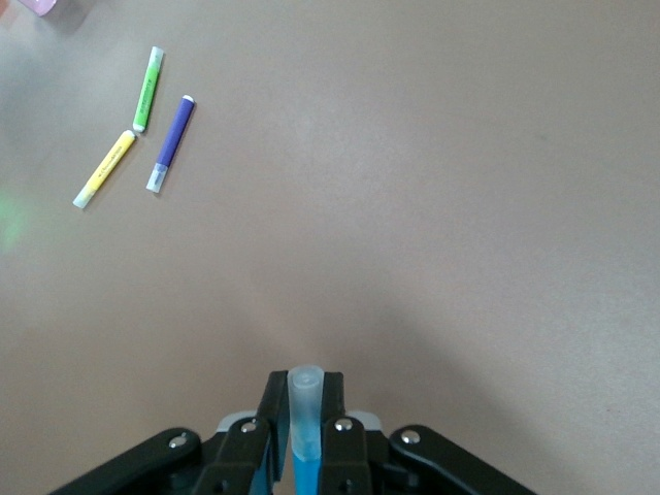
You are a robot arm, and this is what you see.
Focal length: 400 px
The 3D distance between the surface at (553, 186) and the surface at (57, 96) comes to 796 millimeters.
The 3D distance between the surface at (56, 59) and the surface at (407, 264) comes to 793 millimeters.
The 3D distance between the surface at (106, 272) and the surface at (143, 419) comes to 198 millimeters.
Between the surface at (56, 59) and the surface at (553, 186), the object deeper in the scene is the surface at (56, 59).
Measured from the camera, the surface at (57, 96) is 697 millimeters away.
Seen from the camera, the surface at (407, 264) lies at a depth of 340 millimeters.
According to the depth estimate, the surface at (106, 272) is 514 millimeters from the camera.
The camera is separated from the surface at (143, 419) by 423 millimeters.
